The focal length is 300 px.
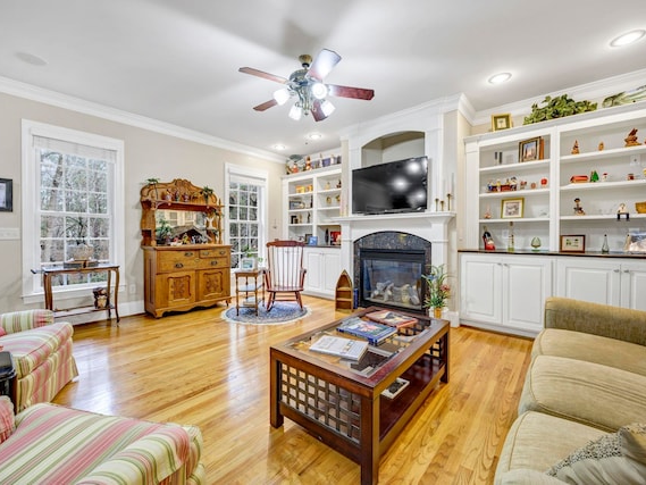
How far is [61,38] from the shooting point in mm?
2354

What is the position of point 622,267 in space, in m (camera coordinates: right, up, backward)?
(2.63, -0.22, -2.62)

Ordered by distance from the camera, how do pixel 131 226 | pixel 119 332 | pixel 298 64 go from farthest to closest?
pixel 131 226 → pixel 119 332 → pixel 298 64

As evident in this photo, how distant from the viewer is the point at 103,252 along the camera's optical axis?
12.6ft

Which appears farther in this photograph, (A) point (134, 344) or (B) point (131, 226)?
(B) point (131, 226)

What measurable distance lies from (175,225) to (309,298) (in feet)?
7.94

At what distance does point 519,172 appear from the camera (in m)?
3.65

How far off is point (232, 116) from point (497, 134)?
329 centimetres

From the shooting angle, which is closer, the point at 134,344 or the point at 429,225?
the point at 134,344

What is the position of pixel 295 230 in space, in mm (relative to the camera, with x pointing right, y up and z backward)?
(-561, 257, -6071)

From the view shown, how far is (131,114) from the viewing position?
3845mm

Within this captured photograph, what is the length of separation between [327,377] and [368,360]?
310 millimetres

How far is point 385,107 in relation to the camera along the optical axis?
3667 mm

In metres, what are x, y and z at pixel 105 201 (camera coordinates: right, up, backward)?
(-2.83, 0.53, -3.83)

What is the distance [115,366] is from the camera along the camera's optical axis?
2.43 meters

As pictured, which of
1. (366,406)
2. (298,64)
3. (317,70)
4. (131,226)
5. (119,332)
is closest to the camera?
(366,406)

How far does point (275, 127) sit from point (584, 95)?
3.66 meters

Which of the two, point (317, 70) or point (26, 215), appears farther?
point (26, 215)

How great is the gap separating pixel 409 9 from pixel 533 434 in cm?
250

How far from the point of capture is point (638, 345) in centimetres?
169

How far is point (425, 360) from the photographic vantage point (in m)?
2.22

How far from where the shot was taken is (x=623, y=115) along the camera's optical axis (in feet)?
9.42

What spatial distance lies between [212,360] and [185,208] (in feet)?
8.79
